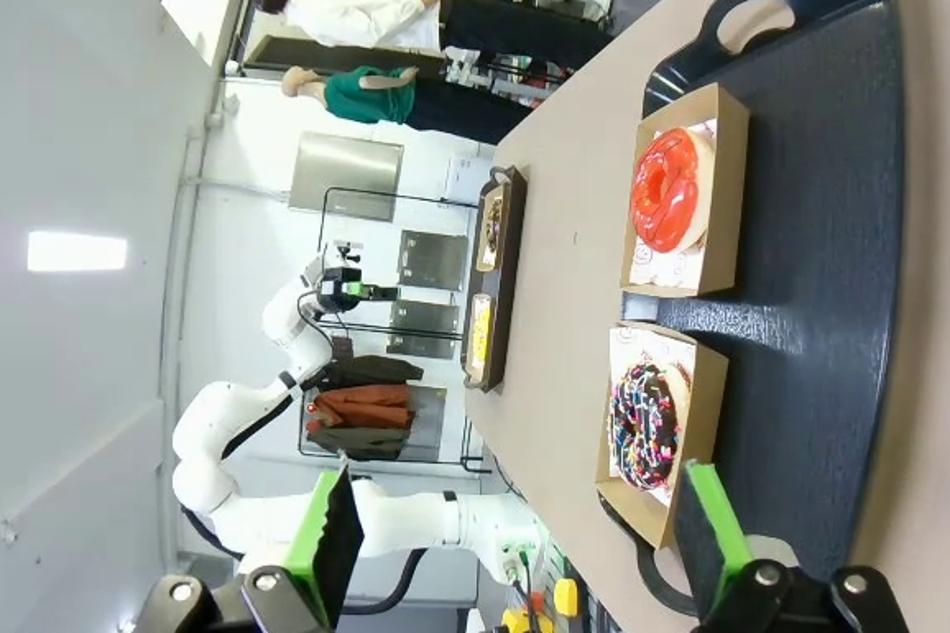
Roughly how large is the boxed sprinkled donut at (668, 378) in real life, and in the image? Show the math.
True size ≈ 15.1 cm
Edges: (651, 543), (669, 331)
Size in the image = √((669 - 651)² + (543 - 331)²) = 213 px
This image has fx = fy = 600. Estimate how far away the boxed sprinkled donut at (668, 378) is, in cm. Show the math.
Distance from the camera = focal length · true size / size in the image = 600 · 15.1 / 213 = 42.5 cm
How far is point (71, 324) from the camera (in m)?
2.543
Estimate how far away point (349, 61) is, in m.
4.308
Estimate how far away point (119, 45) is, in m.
2.503
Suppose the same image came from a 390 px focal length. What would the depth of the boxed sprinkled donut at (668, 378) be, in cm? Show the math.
Distance from the camera = focal length · true size / size in the image = 390 · 15.1 / 213 = 27.6 cm
